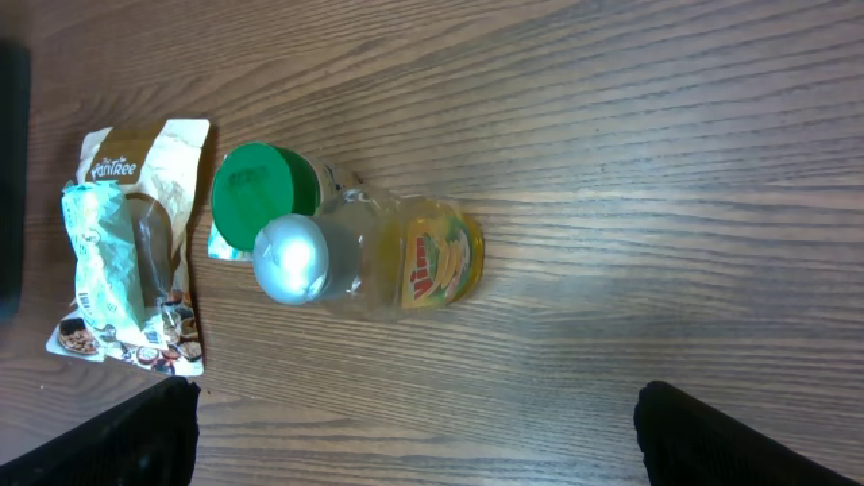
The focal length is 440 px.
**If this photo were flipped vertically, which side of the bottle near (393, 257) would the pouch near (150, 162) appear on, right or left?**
left

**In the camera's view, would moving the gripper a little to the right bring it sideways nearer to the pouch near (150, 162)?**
no

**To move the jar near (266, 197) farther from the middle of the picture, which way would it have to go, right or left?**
left

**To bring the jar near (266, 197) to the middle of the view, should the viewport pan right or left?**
left

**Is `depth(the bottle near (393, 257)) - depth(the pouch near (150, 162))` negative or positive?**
negative

